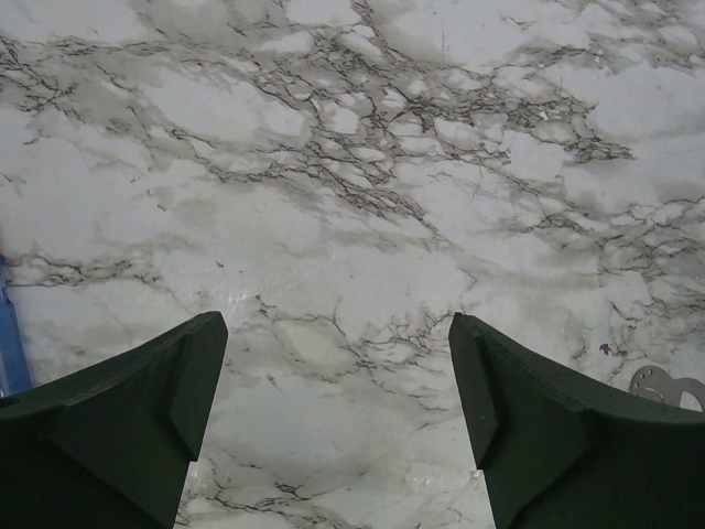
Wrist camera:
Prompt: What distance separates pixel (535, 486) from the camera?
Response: 3 inches

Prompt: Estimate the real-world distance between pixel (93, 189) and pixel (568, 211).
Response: 14 inches

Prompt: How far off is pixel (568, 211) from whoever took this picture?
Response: 14 inches

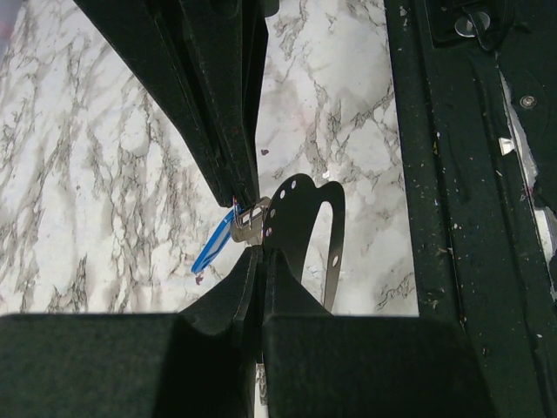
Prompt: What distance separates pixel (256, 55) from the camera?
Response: 6 inches

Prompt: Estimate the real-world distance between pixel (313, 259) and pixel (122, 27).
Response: 10 inches

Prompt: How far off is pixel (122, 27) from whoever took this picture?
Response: 4 inches

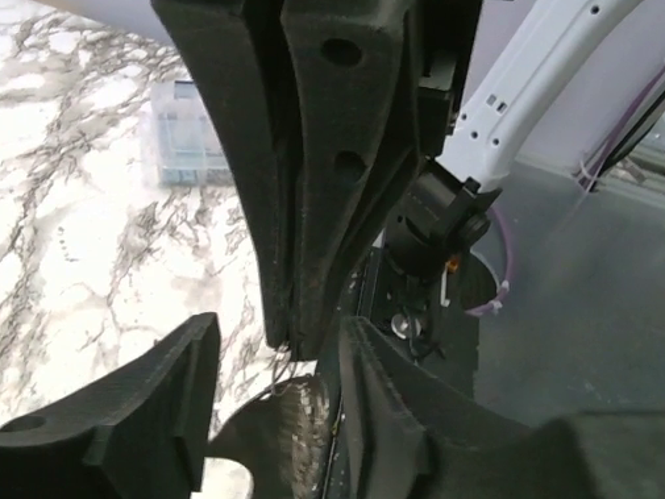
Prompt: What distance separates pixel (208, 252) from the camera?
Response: 20 inches

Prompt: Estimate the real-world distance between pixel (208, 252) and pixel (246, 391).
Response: 6 inches

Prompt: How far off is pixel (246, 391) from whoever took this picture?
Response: 17 inches

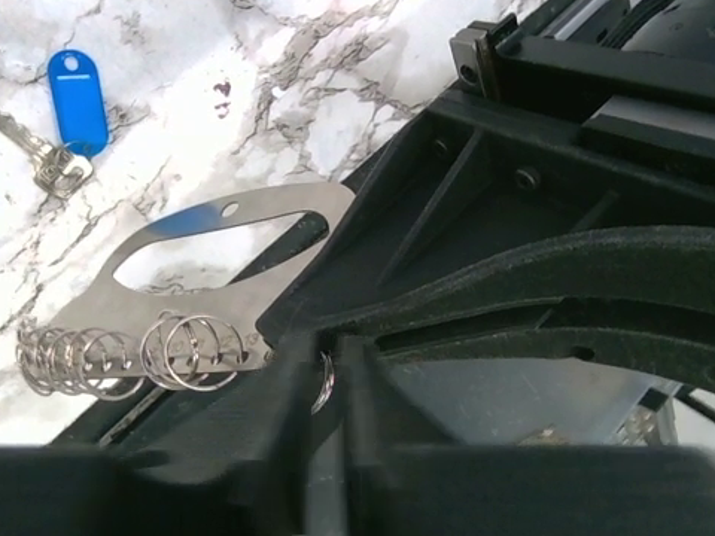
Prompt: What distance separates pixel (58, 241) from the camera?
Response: 11 inches

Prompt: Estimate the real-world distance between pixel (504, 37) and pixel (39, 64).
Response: 8 inches

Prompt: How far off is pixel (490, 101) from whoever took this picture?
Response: 6 inches

